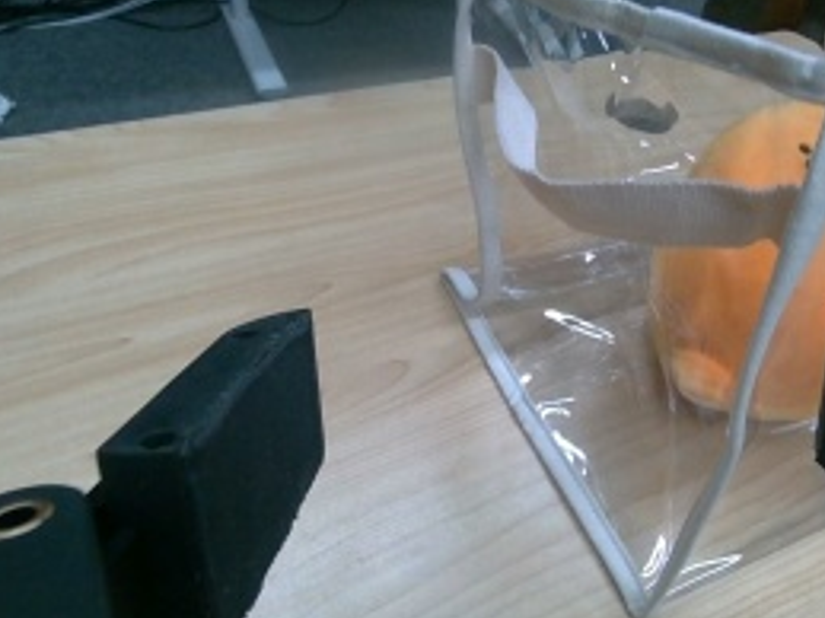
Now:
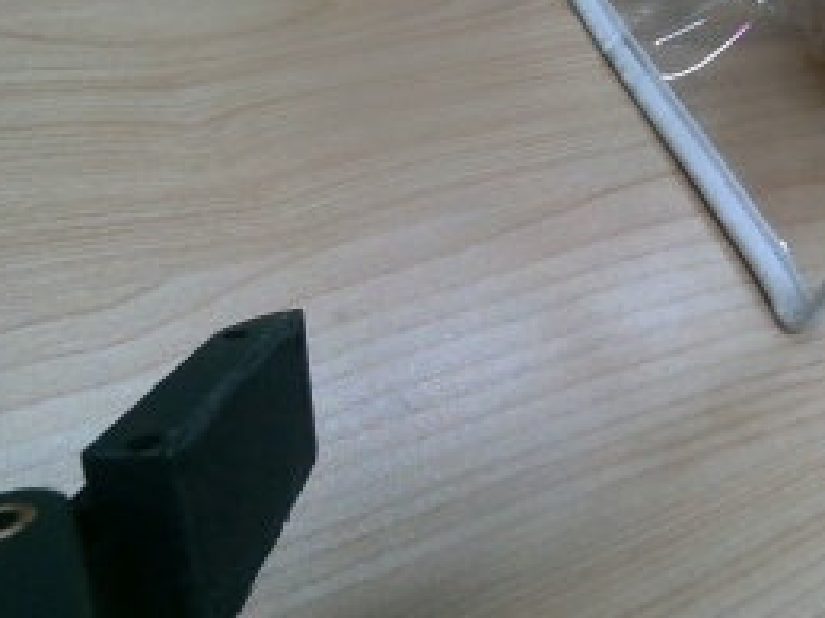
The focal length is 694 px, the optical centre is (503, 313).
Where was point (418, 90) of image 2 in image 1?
[385, 459]
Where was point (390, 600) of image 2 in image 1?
out of view
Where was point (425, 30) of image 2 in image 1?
[387, 405]
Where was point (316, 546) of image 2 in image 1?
out of view
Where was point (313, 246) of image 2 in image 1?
[323, 598]
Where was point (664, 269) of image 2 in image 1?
[553, 582]
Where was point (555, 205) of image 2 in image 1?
[480, 540]
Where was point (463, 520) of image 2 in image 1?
out of view
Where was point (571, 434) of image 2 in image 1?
out of view
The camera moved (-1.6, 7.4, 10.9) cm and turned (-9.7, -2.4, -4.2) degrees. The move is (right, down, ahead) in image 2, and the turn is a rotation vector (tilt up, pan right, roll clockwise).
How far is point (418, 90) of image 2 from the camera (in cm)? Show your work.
Match in image 1: (385, 459)
Lens distortion: small
Corrected for the turn = (385, 459) rotated by (9.7, 2.4, 4.2) degrees = (411, 331)
Shift in y = 331 − 90 = 241 px
Pixels from centre = 331 − 313 = 18 px
Depth = (focal length × move down − pixels from centre × move ahead) / shift = (694 × 7.4 − 18 × 10.9) / 241 = (5135.6 − 196.2) / 241 = 4939.4 / 241 = 20.5 cm
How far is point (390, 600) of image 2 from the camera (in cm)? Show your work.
Match in image 1: out of view, so can't triangulate
Depth by eye ≈ 13.2 cm
